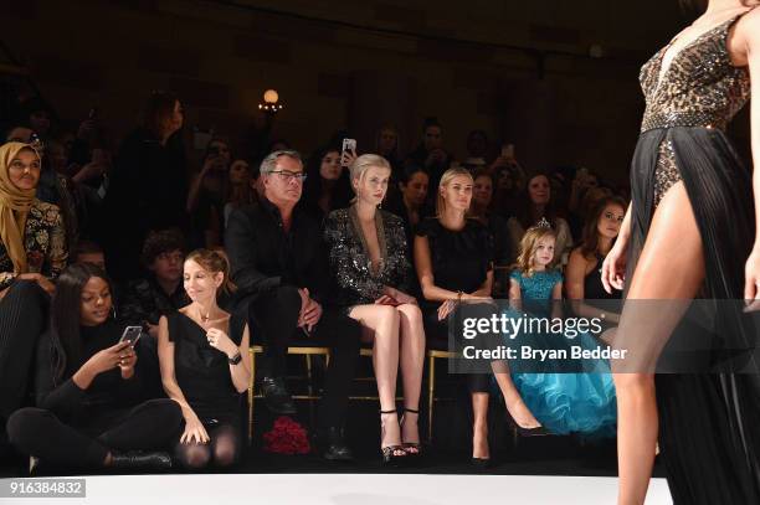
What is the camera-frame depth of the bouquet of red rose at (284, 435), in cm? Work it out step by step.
Edges: (263, 437), (309, 437)
Physical span across the view: about 17.5 cm
Span in the image = 309 - 263 = 46 px
Focal length: about 2110 px
Distance = focal length * physical span / span in the image = 2110 * 17.5 / 46 = 802.7 cm
